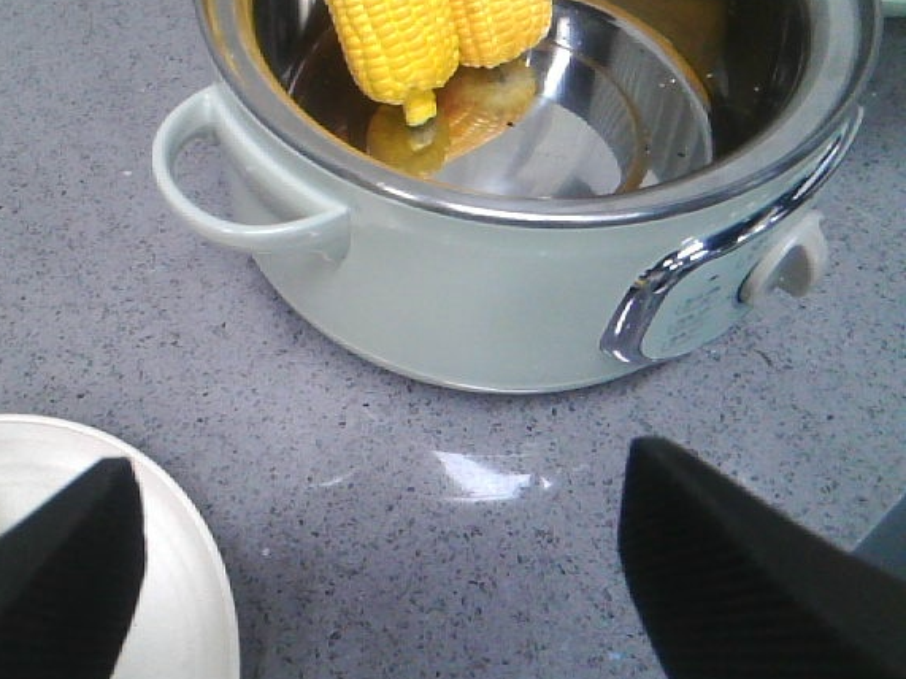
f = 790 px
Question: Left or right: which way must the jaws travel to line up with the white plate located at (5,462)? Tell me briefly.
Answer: Left, as far as I can tell.

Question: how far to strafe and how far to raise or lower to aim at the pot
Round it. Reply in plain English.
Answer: 6 centimetres right and 0 centimetres up to line up with the pot.

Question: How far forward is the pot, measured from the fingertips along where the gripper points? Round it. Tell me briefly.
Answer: 12 centimetres in the pointing direction.

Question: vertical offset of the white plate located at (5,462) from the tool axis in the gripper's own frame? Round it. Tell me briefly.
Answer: Move the gripper 10 centimetres down.

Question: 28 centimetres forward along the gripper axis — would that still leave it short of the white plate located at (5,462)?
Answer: nope

